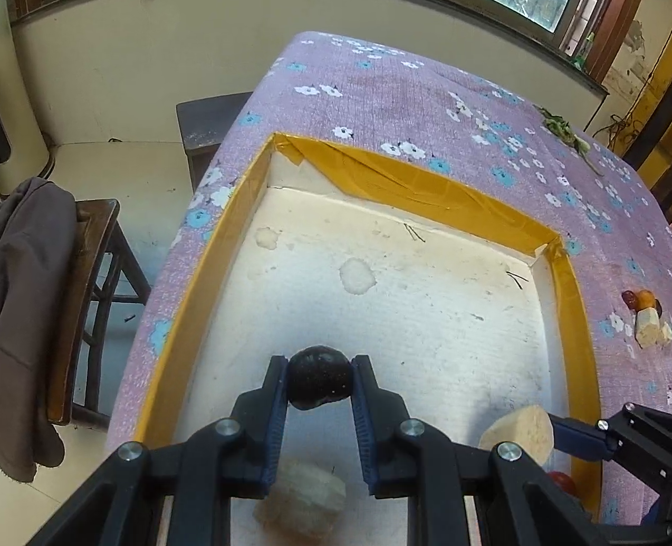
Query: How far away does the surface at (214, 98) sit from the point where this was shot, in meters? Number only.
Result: 0.769
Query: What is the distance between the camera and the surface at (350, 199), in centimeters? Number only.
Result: 21.5
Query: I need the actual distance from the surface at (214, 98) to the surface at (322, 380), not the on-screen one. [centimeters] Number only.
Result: 90.7
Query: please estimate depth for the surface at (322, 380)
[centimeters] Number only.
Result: 11.1
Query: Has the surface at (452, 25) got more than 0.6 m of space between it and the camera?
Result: Yes
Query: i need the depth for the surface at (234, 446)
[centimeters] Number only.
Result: 7.1
